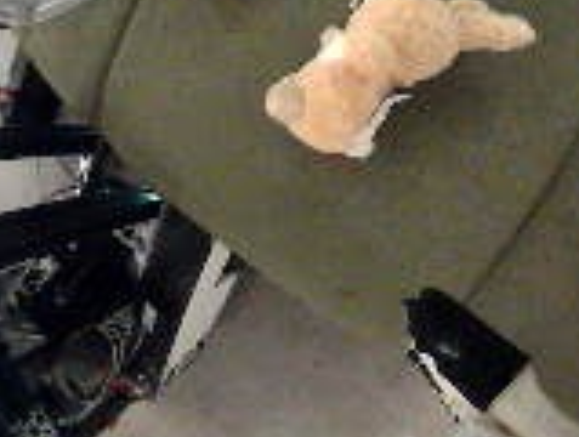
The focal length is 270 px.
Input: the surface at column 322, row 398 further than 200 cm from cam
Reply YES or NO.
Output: NO
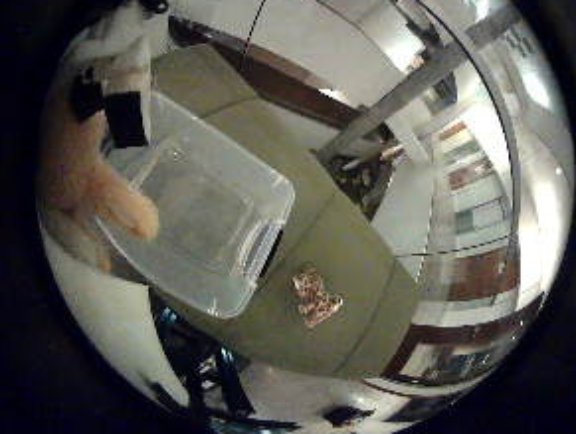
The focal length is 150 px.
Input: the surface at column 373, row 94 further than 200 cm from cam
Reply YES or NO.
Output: YES
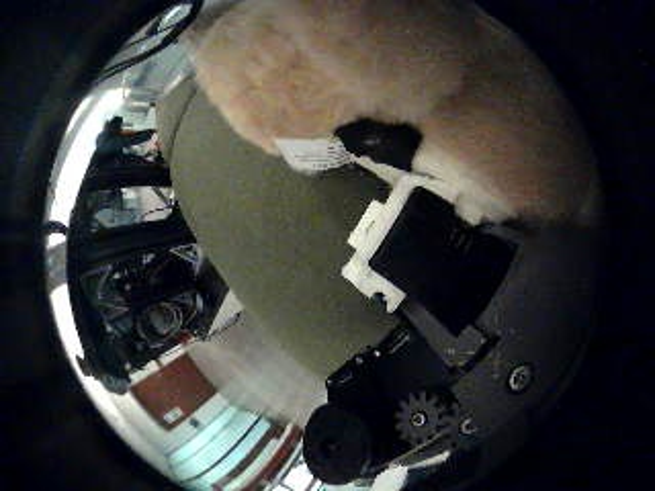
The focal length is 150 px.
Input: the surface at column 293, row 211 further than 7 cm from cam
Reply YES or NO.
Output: YES
